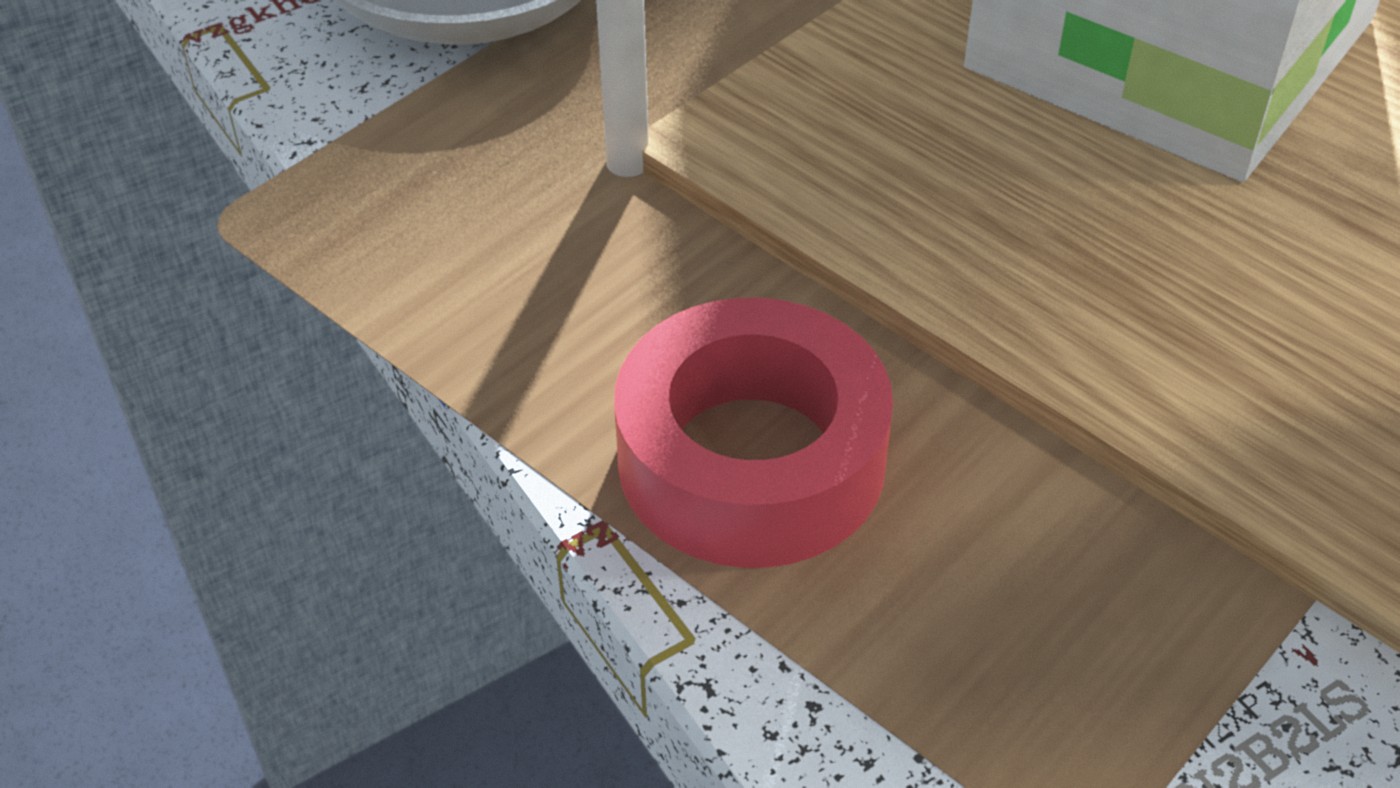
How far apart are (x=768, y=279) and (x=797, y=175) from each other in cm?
2.9

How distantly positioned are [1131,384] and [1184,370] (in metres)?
0.012

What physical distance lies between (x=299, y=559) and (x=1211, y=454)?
90.6cm

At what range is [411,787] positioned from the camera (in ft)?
4.308

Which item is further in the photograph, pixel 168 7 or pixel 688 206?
pixel 168 7

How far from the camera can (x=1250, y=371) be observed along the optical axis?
0.339 metres

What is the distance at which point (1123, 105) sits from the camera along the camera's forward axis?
1.260ft

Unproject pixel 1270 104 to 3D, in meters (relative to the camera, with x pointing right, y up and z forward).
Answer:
(0.122, 0.062, 0.363)

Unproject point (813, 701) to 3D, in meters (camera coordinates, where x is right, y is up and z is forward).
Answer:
(0.020, -0.054, 0.296)

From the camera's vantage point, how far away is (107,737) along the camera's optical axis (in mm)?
1344

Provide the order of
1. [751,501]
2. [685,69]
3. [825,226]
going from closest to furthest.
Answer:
[751,501] → [825,226] → [685,69]

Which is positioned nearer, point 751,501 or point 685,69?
point 751,501

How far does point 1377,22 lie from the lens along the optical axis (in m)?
0.418

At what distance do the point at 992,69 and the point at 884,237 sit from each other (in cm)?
6.2

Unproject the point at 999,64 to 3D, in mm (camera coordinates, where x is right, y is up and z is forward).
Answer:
(71, 78, 399)

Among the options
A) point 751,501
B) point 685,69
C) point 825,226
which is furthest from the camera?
point 685,69

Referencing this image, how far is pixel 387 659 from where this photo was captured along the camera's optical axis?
4.188 ft

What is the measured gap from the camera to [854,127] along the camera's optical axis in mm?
392

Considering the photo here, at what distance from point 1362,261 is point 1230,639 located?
0.337 ft

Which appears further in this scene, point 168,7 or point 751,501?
point 168,7

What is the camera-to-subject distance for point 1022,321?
0.349 metres

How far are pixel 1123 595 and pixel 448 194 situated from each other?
17.6cm

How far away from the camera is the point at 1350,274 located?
358 mm
